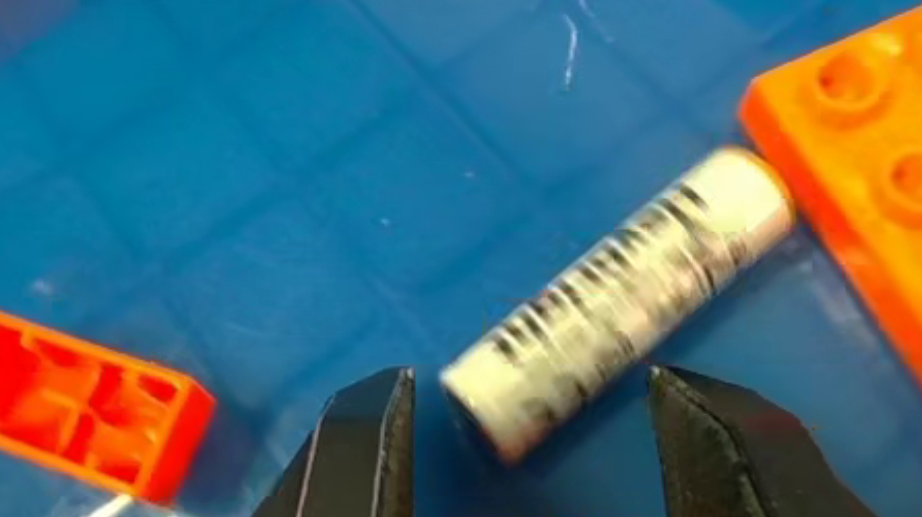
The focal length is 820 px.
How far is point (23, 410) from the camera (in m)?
0.11
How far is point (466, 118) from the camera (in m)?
0.13
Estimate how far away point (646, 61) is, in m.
0.13
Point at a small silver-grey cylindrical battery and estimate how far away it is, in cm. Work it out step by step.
Location: (621, 298)
Endpoints: (473, 419), (774, 173)
Size in pixels = sqrt((774 - 473)**2 + (419 - 173)**2) = 389 px
True size ~ 5.3 cm
Distance from the camera = focal length * true size / size in pixels = 820 * 5.3 / 389 = 11.2 cm
